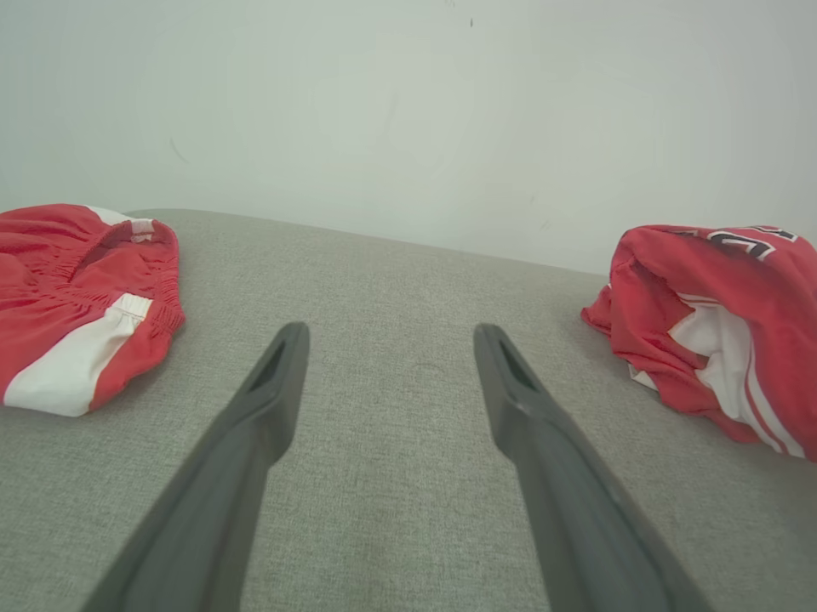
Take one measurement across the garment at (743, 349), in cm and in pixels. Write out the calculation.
Physical span ≈ 12.7 cm
Edges: (709, 418), (800, 237)
Span in pixels = √((800 − 709)² + (418 − 237)²) = 203 px
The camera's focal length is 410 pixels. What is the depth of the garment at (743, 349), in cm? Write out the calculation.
Distance from the camera = focal length × physical span / span in pixels = 410 × 12.7 / 203 = 25.7 cm
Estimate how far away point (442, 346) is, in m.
0.31
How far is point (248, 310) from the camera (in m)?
0.32
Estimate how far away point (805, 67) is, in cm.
52.5
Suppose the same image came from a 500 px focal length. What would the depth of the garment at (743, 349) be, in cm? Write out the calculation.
Distance from the camera = focal length × physical span / span in pixels = 500 × 12.7 / 203 = 31.3 cm
